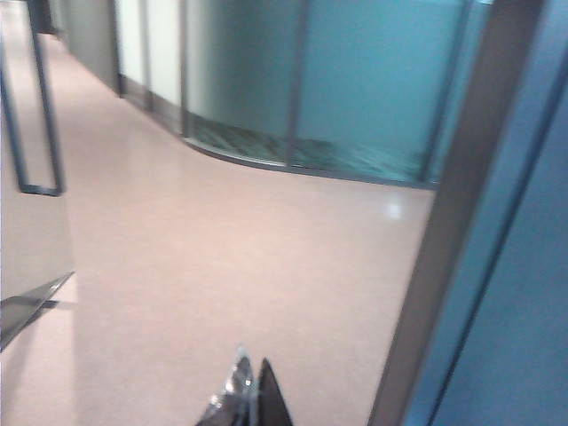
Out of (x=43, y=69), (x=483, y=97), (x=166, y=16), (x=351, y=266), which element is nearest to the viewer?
(x=483, y=97)

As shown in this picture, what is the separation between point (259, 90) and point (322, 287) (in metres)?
1.571

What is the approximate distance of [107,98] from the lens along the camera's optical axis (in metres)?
3.913

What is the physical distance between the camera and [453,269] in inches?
13.23

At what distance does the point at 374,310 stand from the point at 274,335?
17.44 inches

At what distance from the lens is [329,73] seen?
103.68 inches

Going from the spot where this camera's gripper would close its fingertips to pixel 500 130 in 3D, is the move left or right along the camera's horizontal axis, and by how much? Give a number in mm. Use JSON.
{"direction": "right", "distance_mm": 158}

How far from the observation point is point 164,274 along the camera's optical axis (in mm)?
1657

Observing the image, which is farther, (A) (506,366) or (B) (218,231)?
(B) (218,231)

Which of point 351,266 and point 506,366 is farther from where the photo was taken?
point 351,266

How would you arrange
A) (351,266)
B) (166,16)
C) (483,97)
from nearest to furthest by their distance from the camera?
(483,97) → (351,266) → (166,16)

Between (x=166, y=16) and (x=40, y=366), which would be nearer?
(x=40, y=366)

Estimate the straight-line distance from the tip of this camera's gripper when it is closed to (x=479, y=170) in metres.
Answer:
0.273

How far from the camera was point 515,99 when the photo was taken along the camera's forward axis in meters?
0.275

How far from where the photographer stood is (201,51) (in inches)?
109.44

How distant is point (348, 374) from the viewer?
4.347ft

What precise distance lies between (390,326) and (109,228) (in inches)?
52.95

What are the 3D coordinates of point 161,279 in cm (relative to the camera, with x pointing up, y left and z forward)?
(-26.3, 52.4, 163.2)

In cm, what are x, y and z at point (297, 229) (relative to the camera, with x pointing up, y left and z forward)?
(-8.2, -3.3, 213.3)

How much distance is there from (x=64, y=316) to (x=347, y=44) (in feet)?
7.077

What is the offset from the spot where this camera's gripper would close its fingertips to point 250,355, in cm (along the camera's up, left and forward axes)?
(-43.1, 12.6, 124.4)

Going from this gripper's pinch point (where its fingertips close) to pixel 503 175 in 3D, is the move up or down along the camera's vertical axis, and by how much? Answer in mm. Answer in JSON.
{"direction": "up", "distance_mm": 66}

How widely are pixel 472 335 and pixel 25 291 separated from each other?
162.3 cm

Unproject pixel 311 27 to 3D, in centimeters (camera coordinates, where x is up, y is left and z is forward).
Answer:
(116.6, -12.7, 252.0)

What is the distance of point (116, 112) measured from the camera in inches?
140.38

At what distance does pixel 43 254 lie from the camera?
1.545 m

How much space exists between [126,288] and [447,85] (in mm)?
2275
